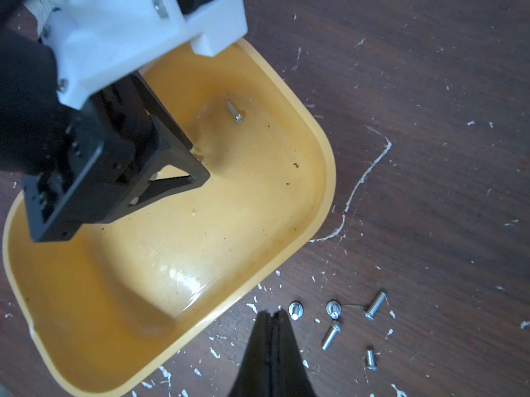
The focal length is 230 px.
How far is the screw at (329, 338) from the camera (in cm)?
18.5
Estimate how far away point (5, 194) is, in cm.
26.1
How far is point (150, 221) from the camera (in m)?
0.225
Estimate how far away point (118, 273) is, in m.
0.226
